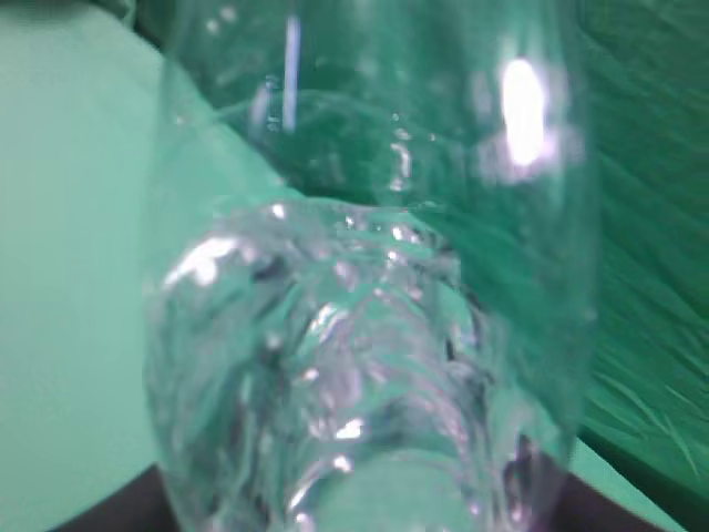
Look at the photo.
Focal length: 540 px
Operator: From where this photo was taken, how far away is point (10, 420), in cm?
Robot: Estimated at 28.9 cm.
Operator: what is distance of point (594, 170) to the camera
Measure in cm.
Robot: Depth: 38.7 cm.
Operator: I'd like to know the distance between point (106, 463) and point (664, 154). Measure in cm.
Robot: It comes to 37.4 cm.
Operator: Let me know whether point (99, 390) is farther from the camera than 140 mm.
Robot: yes
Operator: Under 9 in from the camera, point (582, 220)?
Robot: no
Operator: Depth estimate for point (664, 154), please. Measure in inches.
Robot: Somewhere near 13.7 in.
